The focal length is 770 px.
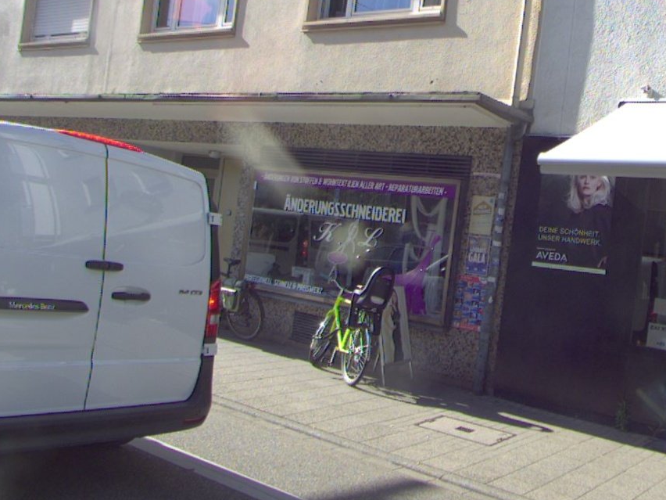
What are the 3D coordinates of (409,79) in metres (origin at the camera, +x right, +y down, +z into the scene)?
(0.95, -2.01, 9.42)

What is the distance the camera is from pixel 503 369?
26.9 feet

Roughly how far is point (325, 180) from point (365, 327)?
8.25ft

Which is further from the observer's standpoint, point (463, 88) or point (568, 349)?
point (463, 88)

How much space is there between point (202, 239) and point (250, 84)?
6936mm

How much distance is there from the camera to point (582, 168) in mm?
5903

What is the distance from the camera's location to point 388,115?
895 centimetres

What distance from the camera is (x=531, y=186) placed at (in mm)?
8240

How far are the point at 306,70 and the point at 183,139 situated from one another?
8.39 ft

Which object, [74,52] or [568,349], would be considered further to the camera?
[74,52]

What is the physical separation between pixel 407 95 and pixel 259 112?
2828 millimetres

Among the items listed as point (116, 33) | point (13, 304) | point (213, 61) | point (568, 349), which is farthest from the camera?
point (116, 33)

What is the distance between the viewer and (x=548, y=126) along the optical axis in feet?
26.8

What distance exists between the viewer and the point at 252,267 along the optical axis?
11.1 metres

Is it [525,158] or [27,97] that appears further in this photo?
[27,97]

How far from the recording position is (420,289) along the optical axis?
904 cm

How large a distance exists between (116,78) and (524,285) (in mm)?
8320

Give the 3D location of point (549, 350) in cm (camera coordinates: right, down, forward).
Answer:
(227, 102, 786)

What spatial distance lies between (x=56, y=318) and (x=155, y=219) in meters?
0.77

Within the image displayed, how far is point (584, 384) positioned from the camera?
764 cm

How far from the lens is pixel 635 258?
7357 mm

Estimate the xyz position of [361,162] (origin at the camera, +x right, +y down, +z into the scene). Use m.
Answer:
(0.38, -1.06, 9.80)

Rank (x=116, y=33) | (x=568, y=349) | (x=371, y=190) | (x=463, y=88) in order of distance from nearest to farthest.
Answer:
(x=568, y=349) < (x=463, y=88) < (x=371, y=190) < (x=116, y=33)
